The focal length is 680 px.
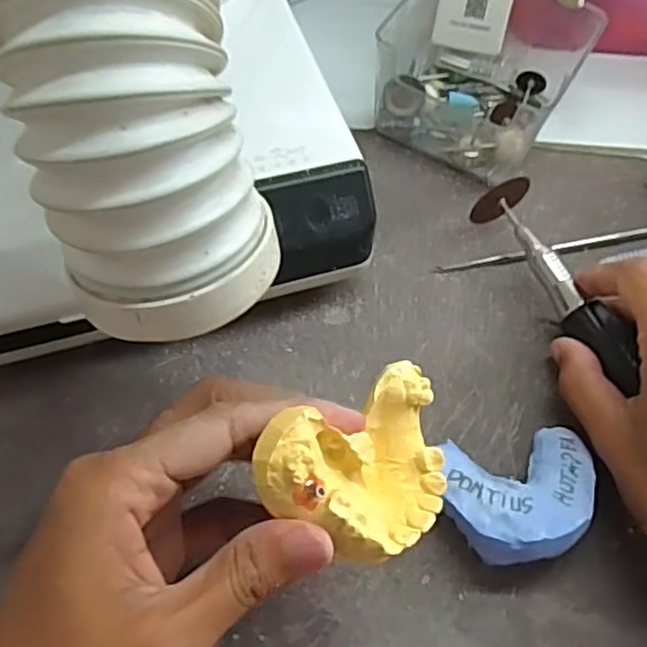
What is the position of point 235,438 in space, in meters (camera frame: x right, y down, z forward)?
(-0.027, 0.035, 0.208)

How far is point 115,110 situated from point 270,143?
134 mm

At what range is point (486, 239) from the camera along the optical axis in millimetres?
353

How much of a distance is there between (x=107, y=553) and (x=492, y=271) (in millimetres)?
231

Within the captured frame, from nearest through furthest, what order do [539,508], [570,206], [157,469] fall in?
[157,469], [539,508], [570,206]

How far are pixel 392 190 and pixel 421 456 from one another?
0.587 feet

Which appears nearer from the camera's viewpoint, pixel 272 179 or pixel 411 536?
pixel 411 536

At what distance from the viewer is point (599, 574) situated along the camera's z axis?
0.906ft

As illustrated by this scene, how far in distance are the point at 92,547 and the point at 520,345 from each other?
21.6cm

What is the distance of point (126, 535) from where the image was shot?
192 mm

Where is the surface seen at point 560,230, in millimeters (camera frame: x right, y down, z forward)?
(127, -50, 360)

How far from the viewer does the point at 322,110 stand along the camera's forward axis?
30.1 cm

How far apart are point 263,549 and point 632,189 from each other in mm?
296

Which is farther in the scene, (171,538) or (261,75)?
(261,75)

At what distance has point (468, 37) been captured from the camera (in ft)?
1.228

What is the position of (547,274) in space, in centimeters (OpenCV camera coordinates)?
(10.6, -2.3, 32.0)

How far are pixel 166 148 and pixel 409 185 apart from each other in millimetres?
222

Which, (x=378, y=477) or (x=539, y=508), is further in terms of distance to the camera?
(x=539, y=508)

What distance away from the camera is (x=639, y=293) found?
0.255 meters

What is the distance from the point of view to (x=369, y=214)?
292mm

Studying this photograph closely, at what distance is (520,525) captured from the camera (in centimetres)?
25.2

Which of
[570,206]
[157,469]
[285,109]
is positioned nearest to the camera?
[157,469]

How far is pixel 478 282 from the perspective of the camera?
0.340 m
